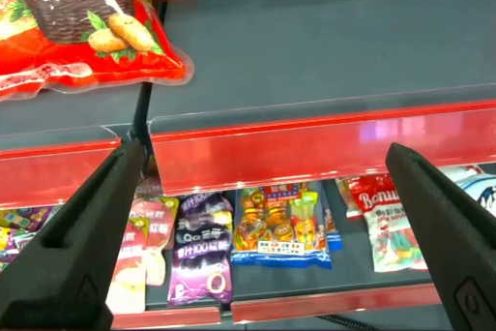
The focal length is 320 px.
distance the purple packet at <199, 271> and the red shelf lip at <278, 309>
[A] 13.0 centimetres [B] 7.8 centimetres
A
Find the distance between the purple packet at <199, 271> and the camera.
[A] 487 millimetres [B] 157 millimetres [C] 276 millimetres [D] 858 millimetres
A
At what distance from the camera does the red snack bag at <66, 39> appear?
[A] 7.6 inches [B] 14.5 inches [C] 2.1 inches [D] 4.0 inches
A
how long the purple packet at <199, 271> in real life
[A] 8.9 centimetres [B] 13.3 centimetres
B
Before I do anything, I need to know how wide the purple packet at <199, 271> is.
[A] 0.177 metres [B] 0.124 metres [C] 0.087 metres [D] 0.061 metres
C
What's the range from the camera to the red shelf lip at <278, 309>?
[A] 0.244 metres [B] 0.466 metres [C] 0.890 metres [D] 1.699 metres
B
